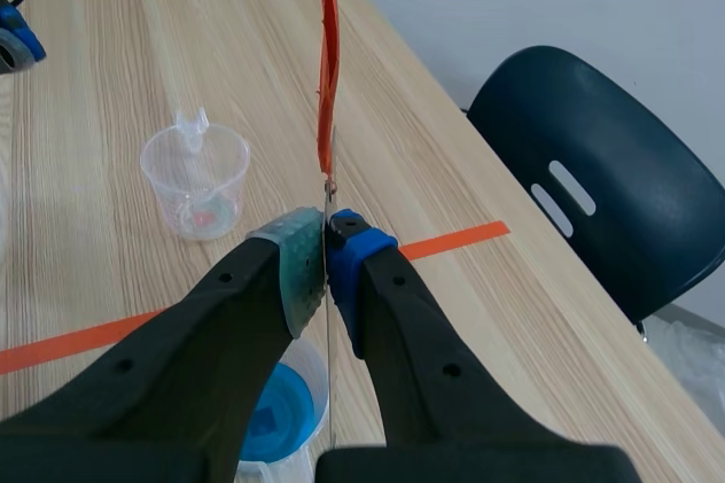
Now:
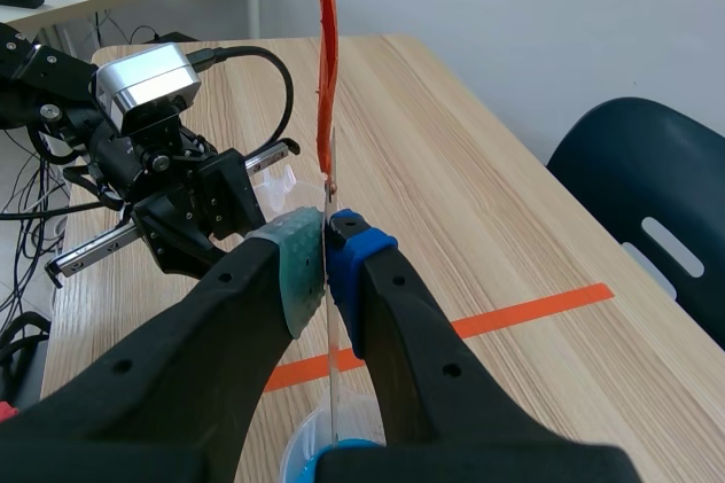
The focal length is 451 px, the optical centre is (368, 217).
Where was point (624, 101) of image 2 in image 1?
[541, 49]
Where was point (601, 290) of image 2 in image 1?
[499, 227]
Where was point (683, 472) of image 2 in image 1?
[545, 375]
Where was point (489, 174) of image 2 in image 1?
[407, 119]
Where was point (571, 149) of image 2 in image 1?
[491, 95]
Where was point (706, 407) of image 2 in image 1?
[572, 324]
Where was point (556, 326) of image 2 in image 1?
[455, 259]
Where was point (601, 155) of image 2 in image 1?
[517, 101]
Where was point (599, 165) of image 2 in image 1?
[514, 111]
